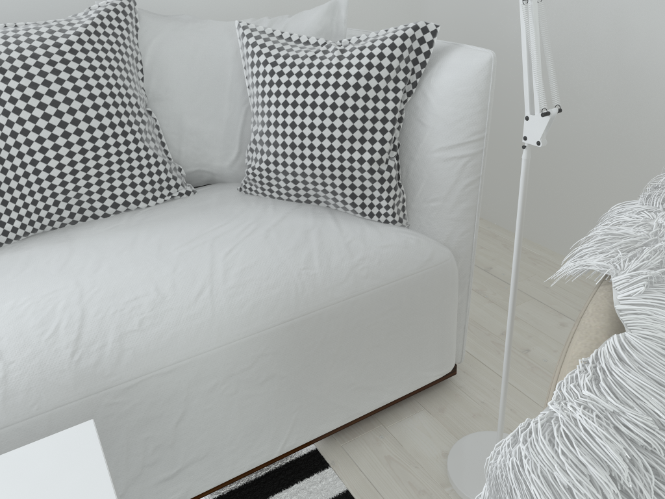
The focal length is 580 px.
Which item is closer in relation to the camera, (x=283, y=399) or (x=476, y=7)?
(x=283, y=399)

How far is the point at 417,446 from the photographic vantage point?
4.06ft

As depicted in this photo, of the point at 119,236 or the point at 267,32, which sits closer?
the point at 119,236

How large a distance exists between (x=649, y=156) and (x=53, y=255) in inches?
58.8

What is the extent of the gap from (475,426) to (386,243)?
0.46 metres

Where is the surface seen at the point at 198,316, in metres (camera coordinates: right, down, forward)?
(-0.23, 0.12, 1.00)

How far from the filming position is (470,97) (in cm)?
112

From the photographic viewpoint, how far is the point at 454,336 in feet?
4.30

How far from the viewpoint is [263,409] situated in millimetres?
1087

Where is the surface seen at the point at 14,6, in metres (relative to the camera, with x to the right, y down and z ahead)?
(-0.85, -0.65, 1.55)

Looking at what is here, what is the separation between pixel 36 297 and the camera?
99 centimetres

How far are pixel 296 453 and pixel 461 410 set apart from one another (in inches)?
15.3

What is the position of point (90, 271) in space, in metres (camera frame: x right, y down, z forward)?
(-0.44, 0.04, 1.05)

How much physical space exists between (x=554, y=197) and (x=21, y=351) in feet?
5.25

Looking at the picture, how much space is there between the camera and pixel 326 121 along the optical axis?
1179 mm

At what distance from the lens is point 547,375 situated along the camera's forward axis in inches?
55.4

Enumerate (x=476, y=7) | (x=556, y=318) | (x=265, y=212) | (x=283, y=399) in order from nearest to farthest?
(x=283, y=399) < (x=265, y=212) < (x=556, y=318) < (x=476, y=7)

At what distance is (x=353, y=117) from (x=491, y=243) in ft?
3.39

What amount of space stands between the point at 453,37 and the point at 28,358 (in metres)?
1.77

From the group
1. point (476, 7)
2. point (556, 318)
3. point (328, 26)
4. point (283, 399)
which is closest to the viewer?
point (283, 399)

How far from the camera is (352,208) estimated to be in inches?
49.6

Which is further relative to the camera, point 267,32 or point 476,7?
point 476,7

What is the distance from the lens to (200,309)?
3.30ft
